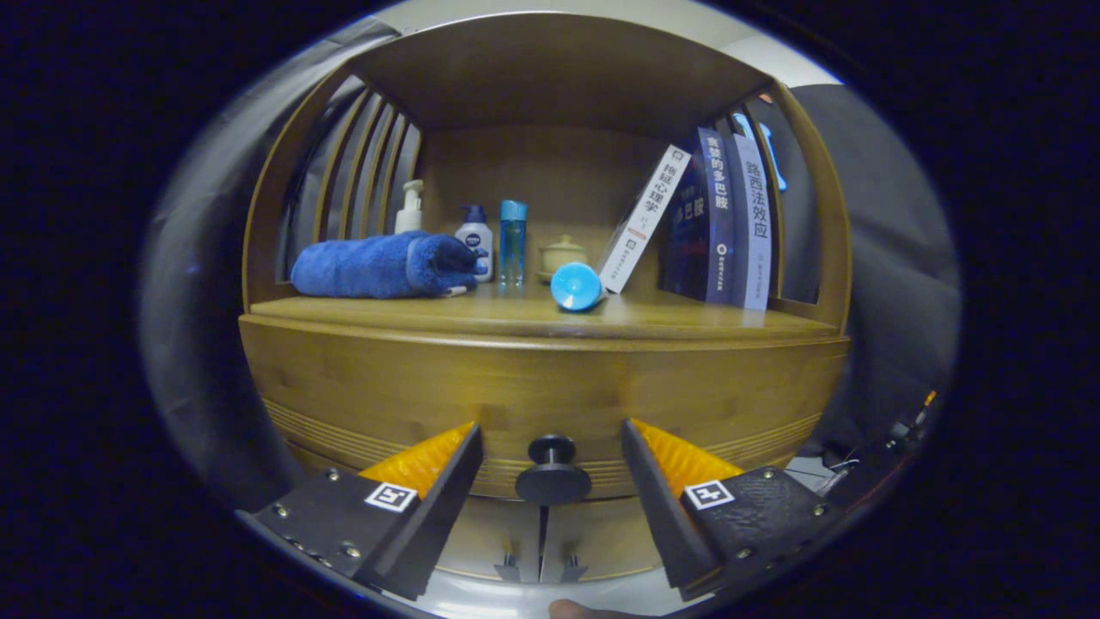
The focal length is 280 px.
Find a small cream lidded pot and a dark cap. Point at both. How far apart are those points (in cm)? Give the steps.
Small cream lidded pot: pixel (563, 254), depth ≈ 37.2 cm
Dark cap: pixel (473, 215), depth ≈ 38.7 cm
Gap across the image ≈ 15.7 cm
Depth gap = 38.7 − 37.2 = 1.5 cm
Distance = √(gap across the image² + depth gap²) = √(15.7² + 1.5²) = 15.8 cm
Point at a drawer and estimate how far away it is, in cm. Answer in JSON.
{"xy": [541, 388], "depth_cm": 14.0}
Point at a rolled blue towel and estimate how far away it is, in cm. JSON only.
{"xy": [382, 265], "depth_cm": 18.3}
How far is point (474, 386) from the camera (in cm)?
13.8
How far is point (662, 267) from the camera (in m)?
0.460
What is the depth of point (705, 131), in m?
0.246
